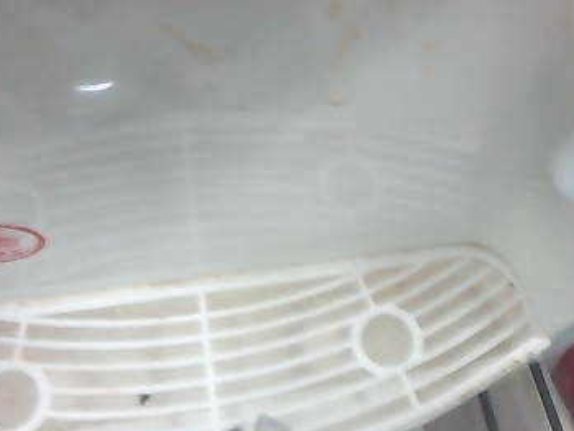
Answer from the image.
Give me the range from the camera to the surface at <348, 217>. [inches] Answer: Looking through the camera, the surface at <348, 217> is about 9.0 in away.
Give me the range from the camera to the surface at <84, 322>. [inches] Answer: Looking through the camera, the surface at <84, 322> is about 9.9 in away.
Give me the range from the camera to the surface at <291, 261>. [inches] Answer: Looking through the camera, the surface at <291, 261> is about 10.2 in away.
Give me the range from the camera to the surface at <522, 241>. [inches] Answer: Looking through the camera, the surface at <522, 241> is about 10.1 in away.
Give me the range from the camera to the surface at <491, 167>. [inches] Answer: Looking through the camera, the surface at <491, 167> is about 8.3 in away.
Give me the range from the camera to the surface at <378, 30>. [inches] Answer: Looking through the camera, the surface at <378, 30> is about 5.5 in away.
